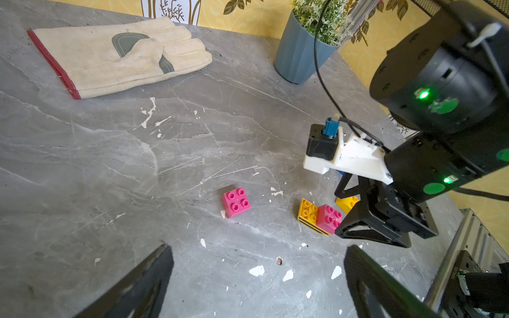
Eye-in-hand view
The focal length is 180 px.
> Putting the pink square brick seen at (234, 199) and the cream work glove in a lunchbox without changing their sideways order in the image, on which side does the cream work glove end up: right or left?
Left
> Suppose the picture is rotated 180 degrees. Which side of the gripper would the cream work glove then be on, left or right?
Right
